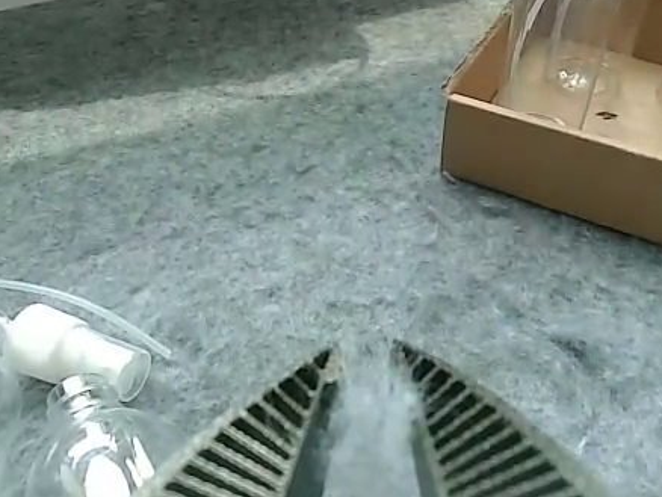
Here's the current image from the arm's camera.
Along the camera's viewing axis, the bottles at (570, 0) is 10.5 inches out.
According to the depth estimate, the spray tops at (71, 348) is 8.7 inches from the camera.
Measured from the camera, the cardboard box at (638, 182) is 10.1 inches away.
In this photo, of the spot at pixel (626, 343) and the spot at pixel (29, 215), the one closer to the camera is the spot at pixel (626, 343).
